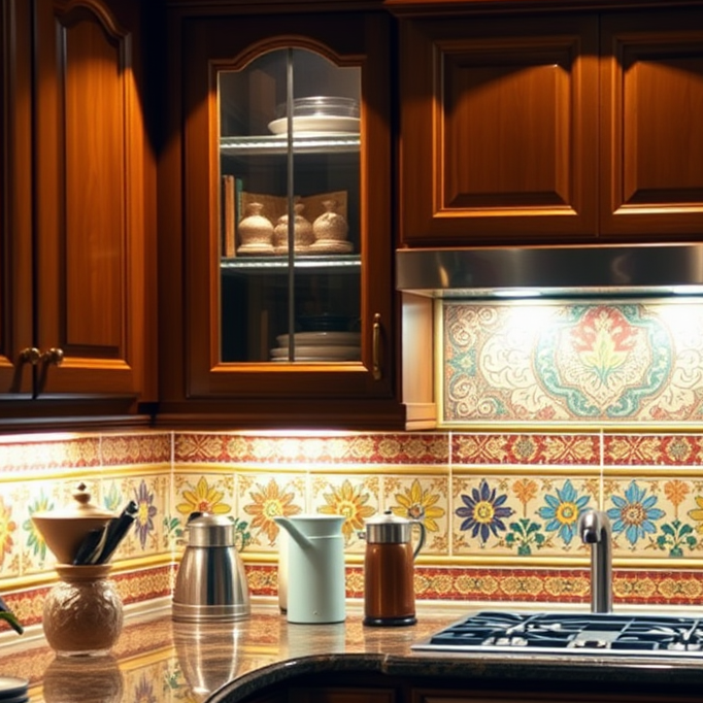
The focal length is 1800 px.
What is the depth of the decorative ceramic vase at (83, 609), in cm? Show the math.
Opposite edges: (83, 565), (83, 655)
Physical size ≈ 17.2 cm
Size in the image = 655 − 565 = 90 px
Distance = focal length × physical size ÷ size in the image = 1800 × 17.2 ÷ 90 = 344.0 cm
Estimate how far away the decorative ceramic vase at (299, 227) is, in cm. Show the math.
Opposite edges: (298, 201), (298, 253)
Physical size ≈ 11.4 cm
Size in the image = 253 − 201 = 52 px
Distance = focal length × physical size ÷ size in the image = 1800 × 11.4 ÷ 52 = 394.6 cm
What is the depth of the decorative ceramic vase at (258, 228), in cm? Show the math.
Opposite edges: (256, 202), (256, 254)
Physical size ≈ 11.6 cm
Size in the image = 254 − 202 = 52 px
Distance = focal length × physical size ÷ size in the image = 1800 × 11.6 ÷ 52 = 401.5 cm
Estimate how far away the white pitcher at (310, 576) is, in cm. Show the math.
Opposite edges: (307, 515), (309, 624)
Physical size ≈ 24.1 cm
Size in the image = √((309 − 307)² + (624 − 515)²) = 109 px
Distance = focal length × physical size ÷ size in the image = 1800 × 24.1 ÷ 109 = 398.0 cm
